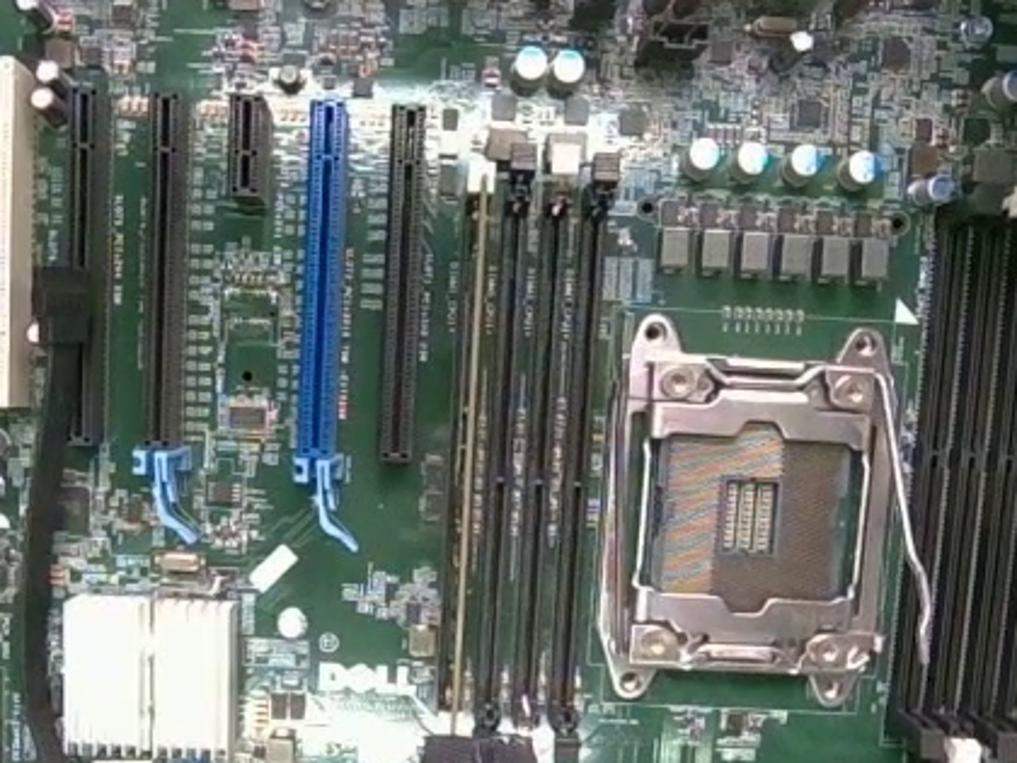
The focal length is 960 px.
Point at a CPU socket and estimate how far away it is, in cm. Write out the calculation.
Position in the image: (751, 468)
Edges: (736, 672), (758, 358)
Size in the image = √((758 - 736)² + (672 - 358)²) = 315 px
True size ≈ 8.4 cm
Depth = focal length × true size / size in the image = 960 × 8.4 / 315 = 25.6 cm
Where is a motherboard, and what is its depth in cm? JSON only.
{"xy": [562, 311], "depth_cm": 25.1}
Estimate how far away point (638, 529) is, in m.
0.256
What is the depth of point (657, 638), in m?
0.255
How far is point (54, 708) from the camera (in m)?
0.258
